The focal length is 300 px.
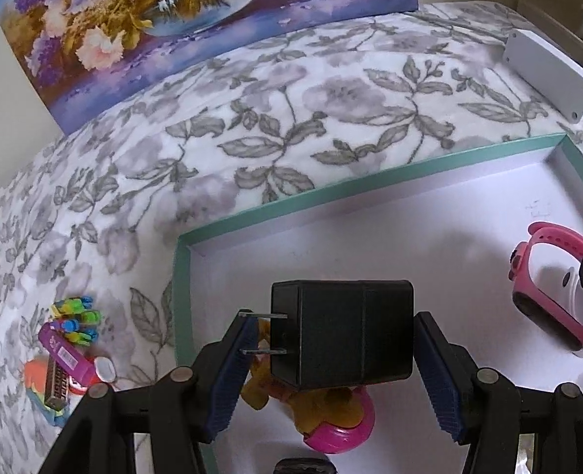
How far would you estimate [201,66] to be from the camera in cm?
33.8

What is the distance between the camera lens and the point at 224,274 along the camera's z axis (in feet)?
0.637

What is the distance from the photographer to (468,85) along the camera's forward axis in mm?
219

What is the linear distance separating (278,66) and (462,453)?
357 millimetres

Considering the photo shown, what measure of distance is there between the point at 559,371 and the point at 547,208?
11.1cm

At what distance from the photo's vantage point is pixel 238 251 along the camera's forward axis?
0.651 ft

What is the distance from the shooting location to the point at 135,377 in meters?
0.182

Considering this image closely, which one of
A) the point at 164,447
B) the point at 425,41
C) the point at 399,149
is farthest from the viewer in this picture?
the point at 425,41

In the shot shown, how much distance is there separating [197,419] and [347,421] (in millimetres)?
70

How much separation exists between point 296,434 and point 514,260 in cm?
14.3

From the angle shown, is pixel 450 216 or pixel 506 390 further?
pixel 450 216

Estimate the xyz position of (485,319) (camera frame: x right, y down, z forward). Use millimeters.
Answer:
(106, 47, 139)

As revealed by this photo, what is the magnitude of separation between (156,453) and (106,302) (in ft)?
0.687

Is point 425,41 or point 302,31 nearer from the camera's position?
point 425,41

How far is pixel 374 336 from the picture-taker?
99 millimetres

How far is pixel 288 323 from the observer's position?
97 millimetres

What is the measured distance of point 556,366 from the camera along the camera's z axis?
11.2cm

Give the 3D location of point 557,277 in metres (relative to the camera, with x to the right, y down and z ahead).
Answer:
(0.163, 0.026, 0.133)

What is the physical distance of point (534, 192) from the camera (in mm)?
160

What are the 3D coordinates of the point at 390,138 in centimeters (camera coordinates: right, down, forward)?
(7.3, -7.4, 21.1)

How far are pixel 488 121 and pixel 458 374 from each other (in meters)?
0.218

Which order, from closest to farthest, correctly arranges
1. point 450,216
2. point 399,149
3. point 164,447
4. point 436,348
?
point 164,447 → point 436,348 → point 450,216 → point 399,149

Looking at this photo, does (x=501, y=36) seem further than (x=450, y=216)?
Yes
